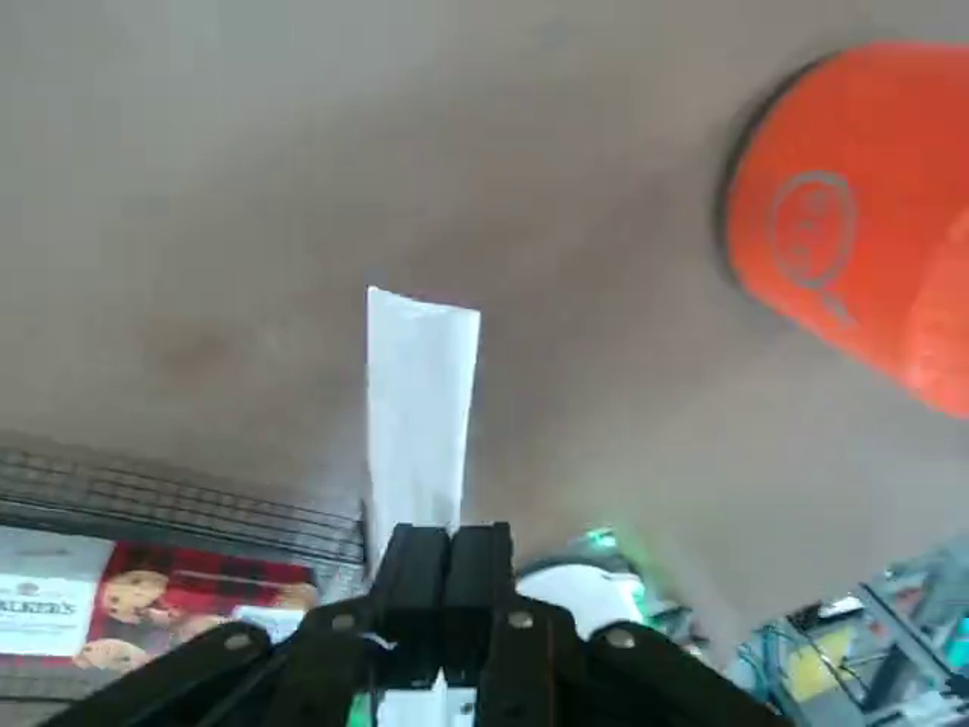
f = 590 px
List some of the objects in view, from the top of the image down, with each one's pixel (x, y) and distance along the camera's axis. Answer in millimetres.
1. orange cup: [845, 200], 304 mm
2. black wire basket: [40, 488], 394 mm
3. red wipes package: [87, 603], 385 mm

